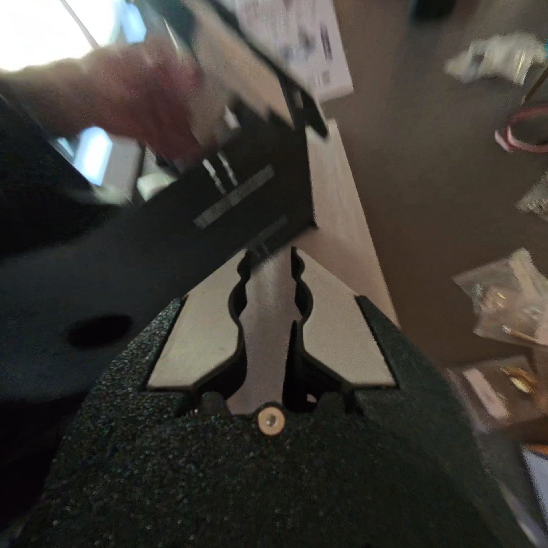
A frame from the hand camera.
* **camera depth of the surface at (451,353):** 18 centimetres
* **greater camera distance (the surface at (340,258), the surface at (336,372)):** The surface at (340,258)
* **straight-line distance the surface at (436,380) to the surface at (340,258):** 17 centimetres
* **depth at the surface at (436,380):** 6 centimetres
